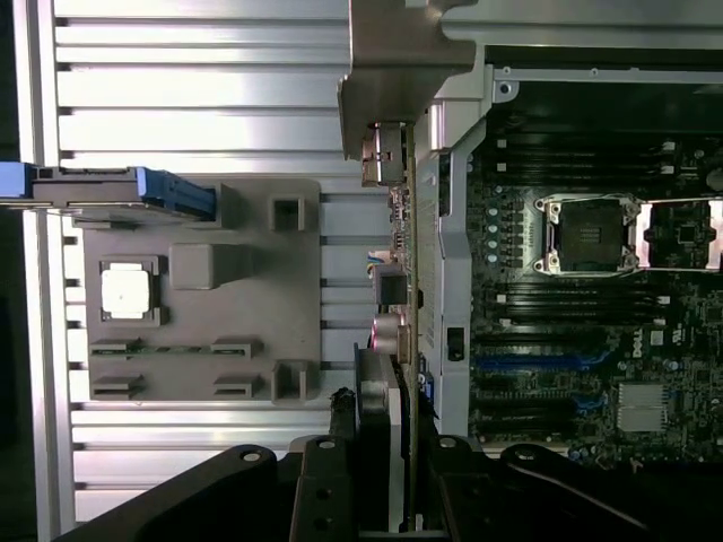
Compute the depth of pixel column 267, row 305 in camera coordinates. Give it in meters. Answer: 0.41 m
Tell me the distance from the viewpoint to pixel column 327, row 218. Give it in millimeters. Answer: 415 mm
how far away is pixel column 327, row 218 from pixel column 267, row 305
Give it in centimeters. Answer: 10 cm
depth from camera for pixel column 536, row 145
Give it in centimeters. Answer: 39 cm
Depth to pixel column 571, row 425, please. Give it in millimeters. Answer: 411 mm
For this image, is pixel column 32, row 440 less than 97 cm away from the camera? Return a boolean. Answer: True
